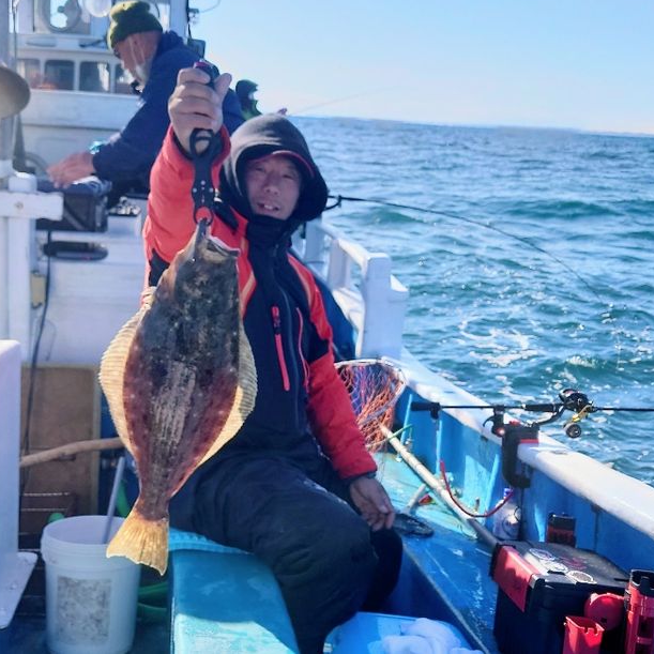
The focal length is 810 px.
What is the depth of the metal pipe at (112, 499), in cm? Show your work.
Endpoints: (123, 455), (105, 543)
Real span ≈ 36.8 cm
Span in the image = √((123 - 105)² + (543 - 455)²) = 90 px
Distance = focal length × real span / span in the image = 810 × 36.8 / 90 = 331.2 cm
